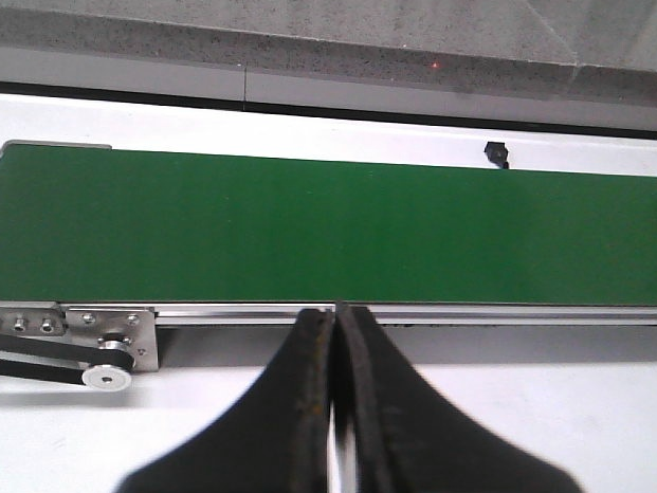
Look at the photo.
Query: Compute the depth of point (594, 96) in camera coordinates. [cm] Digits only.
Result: 61.6
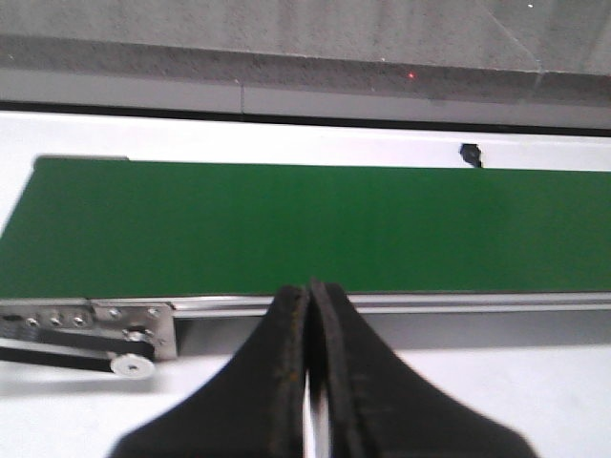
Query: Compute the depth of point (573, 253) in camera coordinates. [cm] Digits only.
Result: 38.7
